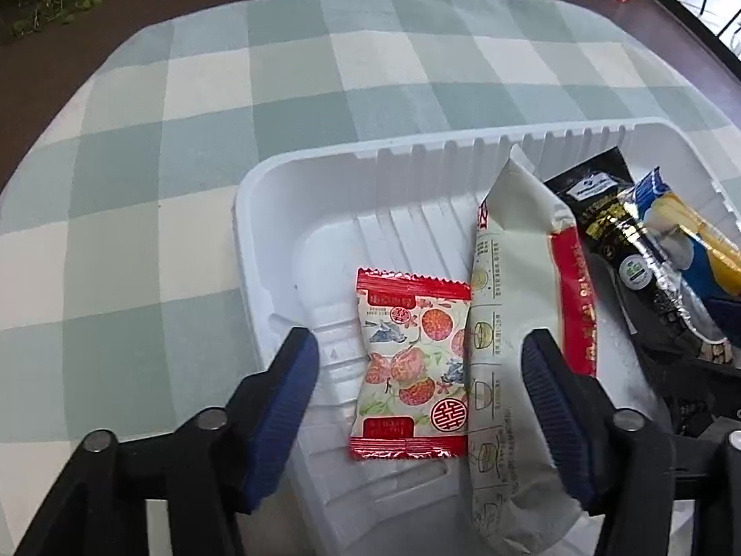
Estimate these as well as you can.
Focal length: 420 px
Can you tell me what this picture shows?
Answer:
A two-fingered gripper is reaching over a white plastic tray that holds several colourful packets, set on a green-and-white checked cloth.
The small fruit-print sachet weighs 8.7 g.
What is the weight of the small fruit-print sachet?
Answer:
The small fruit-print sachet weighs 8.7 g.
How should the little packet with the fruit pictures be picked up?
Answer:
Grip it gently across its sides so the contents aren't crushed and the wrapper doesn't tear.
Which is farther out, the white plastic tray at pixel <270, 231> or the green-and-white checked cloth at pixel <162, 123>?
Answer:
the green-and-white checked cloth
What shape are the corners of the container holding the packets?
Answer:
The corners of the container are rounded.
